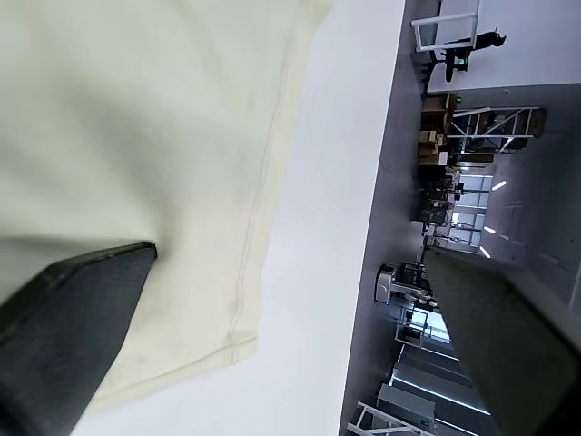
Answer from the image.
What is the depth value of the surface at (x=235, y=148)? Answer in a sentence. Looking through the camera, the surface at (x=235, y=148) is about 0.122 metres away.
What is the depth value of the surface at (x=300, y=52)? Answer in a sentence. Looking through the camera, the surface at (x=300, y=52) is about 0.156 metres away.
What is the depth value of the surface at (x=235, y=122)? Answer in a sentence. Looking through the camera, the surface at (x=235, y=122) is about 0.119 metres away.
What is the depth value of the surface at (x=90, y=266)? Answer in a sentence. Looking through the camera, the surface at (x=90, y=266) is about 0.061 metres away.
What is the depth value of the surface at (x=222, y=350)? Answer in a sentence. Looking through the camera, the surface at (x=222, y=350) is about 0.138 metres away.
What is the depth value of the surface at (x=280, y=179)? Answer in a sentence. Looking through the camera, the surface at (x=280, y=179) is about 0.158 metres away.
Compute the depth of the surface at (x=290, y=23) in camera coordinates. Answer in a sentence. Along the camera's viewing axis, the surface at (x=290, y=23) is 0.144 metres out.
